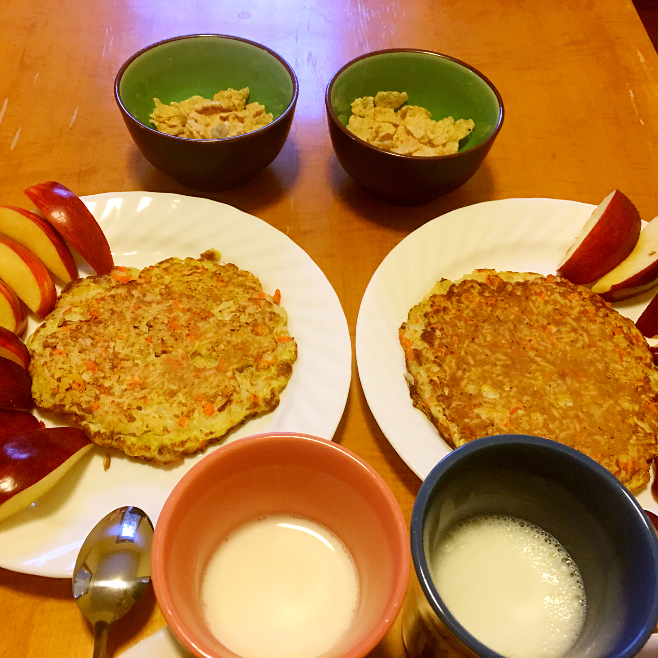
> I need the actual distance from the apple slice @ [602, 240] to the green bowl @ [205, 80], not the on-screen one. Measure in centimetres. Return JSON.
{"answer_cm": 32.0}
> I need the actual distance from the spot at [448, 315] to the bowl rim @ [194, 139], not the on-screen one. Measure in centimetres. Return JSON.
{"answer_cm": 21.1}
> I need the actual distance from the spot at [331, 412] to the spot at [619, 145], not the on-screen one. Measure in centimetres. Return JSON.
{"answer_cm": 35.5}
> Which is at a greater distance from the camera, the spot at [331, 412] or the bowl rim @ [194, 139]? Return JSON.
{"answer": "bowl rim @ [194, 139]"}
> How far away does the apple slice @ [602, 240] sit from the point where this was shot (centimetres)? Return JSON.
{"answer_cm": 49.3}
